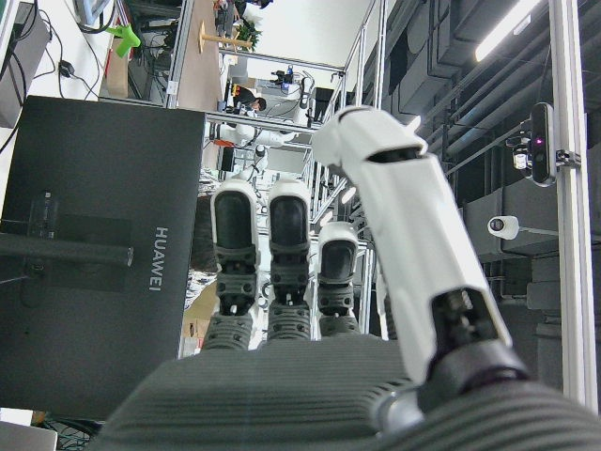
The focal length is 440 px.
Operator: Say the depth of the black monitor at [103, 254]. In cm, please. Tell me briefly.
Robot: Estimated at 65.9 cm.
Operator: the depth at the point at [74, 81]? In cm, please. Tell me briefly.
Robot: Its depth is about 115.6 cm.
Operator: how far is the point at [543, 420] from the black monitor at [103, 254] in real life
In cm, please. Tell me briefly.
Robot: The distance is about 67.6 cm.
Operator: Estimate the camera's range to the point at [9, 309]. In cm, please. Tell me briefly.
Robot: Estimated at 71.3 cm.
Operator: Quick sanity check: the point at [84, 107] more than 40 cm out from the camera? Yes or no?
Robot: yes
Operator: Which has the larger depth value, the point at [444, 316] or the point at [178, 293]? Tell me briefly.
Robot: The point at [178, 293] is more distant.
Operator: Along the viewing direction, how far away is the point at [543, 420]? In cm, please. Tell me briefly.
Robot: Roughly 7.7 cm.
